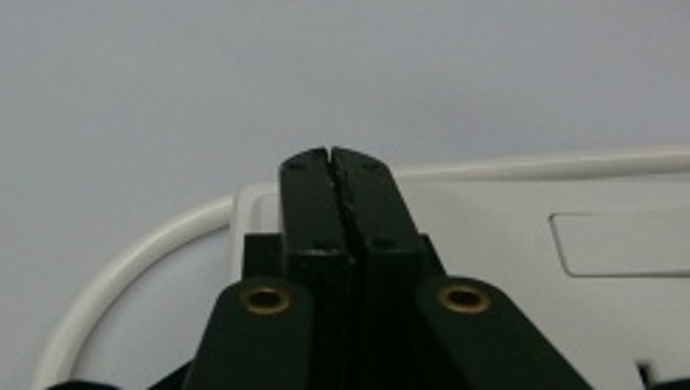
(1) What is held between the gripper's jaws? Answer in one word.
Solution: Nothing
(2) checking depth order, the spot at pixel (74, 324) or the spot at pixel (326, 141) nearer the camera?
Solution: The spot at pixel (74, 324) sits closer.
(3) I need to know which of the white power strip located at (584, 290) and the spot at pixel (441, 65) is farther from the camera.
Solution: The spot at pixel (441, 65) lies farther out.
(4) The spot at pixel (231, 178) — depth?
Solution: I'd estimate 157 millimeters.
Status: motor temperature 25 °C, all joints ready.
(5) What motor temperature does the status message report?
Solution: 25 °C
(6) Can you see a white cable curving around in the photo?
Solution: Yes, a white cable curves around on the left and runs along the back.
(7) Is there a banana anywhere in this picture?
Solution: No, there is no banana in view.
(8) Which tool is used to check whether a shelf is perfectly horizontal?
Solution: A spirit level
